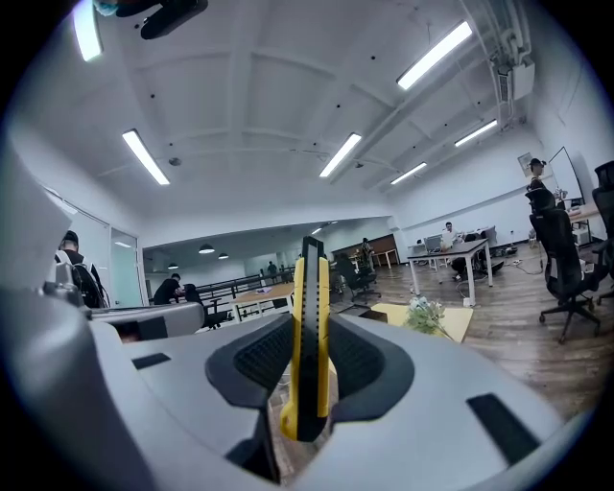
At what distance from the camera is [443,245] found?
177.3cm

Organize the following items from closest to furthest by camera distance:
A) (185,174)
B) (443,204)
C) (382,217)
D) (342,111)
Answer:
(342,111) → (185,174) → (443,204) → (382,217)

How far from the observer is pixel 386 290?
3058 millimetres

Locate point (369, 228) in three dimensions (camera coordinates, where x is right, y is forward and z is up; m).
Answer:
(2.501, 5.946, 0.644)

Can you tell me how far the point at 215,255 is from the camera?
5154 mm

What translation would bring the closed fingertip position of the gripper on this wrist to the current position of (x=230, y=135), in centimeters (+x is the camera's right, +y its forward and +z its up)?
(-149.6, 203.5, 207.4)

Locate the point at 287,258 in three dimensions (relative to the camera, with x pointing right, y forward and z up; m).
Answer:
(-0.975, 5.859, -0.600)

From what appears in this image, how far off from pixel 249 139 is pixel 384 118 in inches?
109.10

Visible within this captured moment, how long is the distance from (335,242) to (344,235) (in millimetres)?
561

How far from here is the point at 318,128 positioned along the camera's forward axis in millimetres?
2456

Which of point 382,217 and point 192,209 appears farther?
point 382,217

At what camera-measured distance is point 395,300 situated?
7.649 feet

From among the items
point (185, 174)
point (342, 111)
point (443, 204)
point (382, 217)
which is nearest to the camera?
point (342, 111)

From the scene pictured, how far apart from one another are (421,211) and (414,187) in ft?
2.960

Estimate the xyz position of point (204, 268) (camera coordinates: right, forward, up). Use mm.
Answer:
(-4176, 4927, -992)

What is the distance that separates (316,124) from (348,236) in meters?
4.805

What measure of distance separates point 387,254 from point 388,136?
4411 millimetres

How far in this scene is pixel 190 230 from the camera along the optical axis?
262.9 centimetres

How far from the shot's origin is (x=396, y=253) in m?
5.506

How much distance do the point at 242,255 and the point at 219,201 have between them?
2971 mm

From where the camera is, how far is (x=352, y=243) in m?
6.270

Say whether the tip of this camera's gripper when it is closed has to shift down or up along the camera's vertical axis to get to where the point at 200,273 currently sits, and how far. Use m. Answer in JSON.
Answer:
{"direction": "down", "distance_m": 1.123}

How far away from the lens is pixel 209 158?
246.9 centimetres

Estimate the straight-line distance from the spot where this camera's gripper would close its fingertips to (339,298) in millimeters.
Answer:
3392

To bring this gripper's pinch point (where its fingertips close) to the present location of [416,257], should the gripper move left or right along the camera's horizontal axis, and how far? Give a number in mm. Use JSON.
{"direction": "right", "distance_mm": 1790}

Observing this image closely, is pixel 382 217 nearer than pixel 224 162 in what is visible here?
No

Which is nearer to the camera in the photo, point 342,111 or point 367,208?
point 342,111
